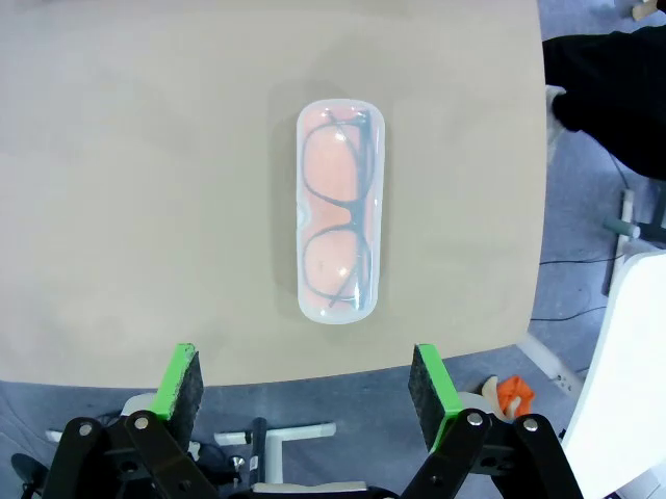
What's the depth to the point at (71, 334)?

0.284 meters

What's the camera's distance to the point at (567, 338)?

1.481 meters

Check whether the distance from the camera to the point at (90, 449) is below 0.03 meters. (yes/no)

no

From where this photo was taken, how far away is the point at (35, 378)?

0.292 meters

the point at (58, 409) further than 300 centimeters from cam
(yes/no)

no

